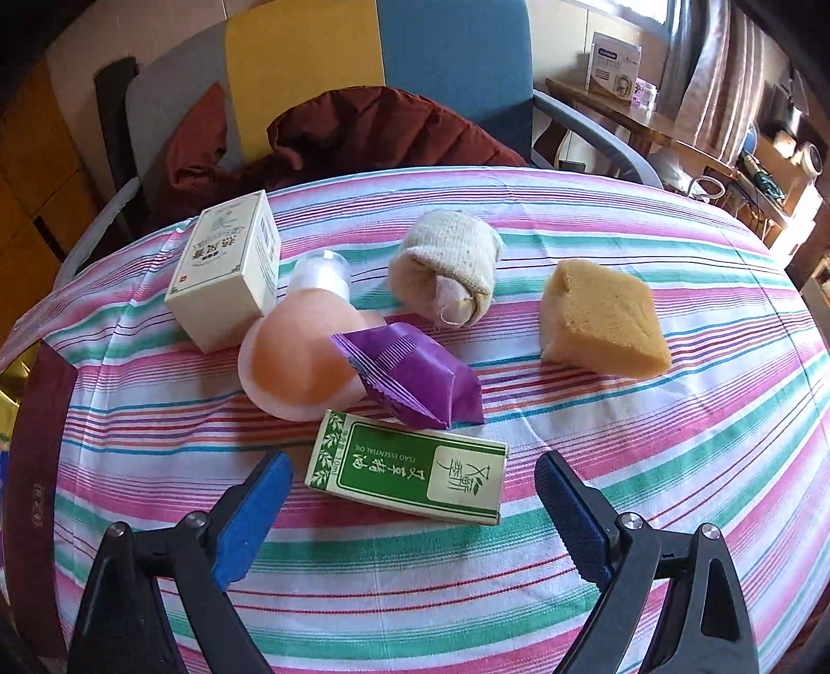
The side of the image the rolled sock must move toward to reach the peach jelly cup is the left.
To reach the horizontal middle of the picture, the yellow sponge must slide left.
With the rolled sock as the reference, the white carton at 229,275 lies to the left in the picture.
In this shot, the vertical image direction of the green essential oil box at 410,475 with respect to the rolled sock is down.
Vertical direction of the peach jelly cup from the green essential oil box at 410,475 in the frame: up
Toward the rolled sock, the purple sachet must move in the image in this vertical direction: up.
